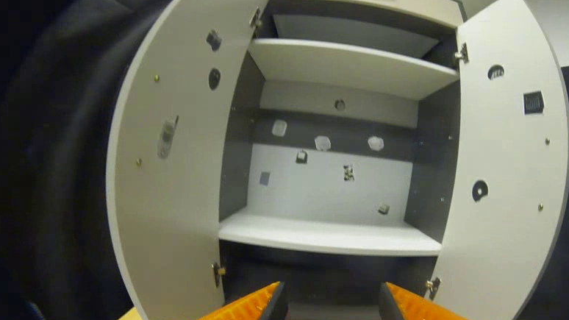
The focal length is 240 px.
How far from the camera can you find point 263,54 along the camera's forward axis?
1.652 feet

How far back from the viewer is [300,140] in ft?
2.209

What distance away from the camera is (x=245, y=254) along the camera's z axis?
0.643m

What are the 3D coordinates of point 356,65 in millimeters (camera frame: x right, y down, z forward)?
(152, -252, 482)

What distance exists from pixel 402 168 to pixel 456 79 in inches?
13.38

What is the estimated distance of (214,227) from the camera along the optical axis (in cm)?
40.1

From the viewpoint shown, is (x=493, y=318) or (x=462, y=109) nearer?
(x=493, y=318)

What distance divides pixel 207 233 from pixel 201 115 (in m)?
0.219

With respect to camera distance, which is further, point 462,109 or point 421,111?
point 421,111

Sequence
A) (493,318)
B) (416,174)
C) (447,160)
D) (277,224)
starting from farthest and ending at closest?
(416,174)
(277,224)
(447,160)
(493,318)

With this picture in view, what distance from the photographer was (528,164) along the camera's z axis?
0.180 meters

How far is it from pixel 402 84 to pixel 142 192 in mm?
614

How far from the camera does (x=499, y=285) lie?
170 millimetres

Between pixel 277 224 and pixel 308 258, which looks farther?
pixel 308 258

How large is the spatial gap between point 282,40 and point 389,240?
0.526 meters

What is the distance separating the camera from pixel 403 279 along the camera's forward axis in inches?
18.86

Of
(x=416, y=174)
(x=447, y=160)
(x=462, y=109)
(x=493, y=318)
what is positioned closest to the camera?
(x=493, y=318)

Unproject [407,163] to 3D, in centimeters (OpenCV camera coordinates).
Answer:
(36.1, 0.6, 62.6)

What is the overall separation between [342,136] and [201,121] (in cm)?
43.5

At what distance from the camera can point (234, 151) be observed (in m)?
0.539

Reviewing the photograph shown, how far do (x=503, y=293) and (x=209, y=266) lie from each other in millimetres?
479

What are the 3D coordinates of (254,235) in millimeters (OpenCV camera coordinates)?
(-60, 157, 415)

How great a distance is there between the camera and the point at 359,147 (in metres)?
0.648
